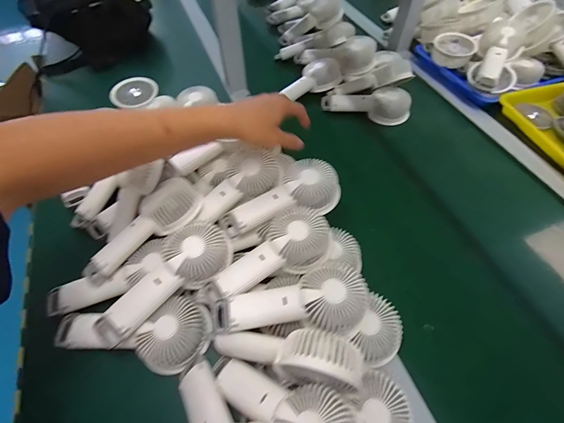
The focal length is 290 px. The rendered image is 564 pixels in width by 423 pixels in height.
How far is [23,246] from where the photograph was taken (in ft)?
1.388

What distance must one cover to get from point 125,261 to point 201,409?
0.699 ft

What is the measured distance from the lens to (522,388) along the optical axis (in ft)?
2.066

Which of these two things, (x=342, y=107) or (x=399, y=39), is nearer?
(x=342, y=107)

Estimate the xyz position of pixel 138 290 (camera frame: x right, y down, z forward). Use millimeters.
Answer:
(-172, 95, 353)

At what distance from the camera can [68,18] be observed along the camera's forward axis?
2.247 ft

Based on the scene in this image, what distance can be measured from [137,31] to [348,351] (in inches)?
34.03

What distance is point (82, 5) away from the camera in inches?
27.09

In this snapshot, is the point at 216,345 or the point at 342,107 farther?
the point at 342,107

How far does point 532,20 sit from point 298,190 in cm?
70.1

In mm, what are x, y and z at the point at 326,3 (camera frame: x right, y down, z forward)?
(117, -546, 773)

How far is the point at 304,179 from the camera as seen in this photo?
42.5cm

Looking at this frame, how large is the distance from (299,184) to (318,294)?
0.519ft

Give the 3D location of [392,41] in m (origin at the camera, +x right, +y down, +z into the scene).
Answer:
(0.280, -0.430, 0.746)

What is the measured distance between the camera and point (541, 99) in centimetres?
63.5

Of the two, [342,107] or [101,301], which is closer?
[101,301]

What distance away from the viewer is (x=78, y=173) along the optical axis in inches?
11.65

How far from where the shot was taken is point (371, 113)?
0.616 metres

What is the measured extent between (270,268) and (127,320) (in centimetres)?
17.5

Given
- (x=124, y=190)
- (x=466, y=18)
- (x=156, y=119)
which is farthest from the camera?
(x=466, y=18)

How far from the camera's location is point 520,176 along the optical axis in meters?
0.852

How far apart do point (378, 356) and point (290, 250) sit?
160 mm

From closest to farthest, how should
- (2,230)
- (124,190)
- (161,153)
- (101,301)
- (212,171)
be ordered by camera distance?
(2,230) < (161,153) < (101,301) < (124,190) < (212,171)
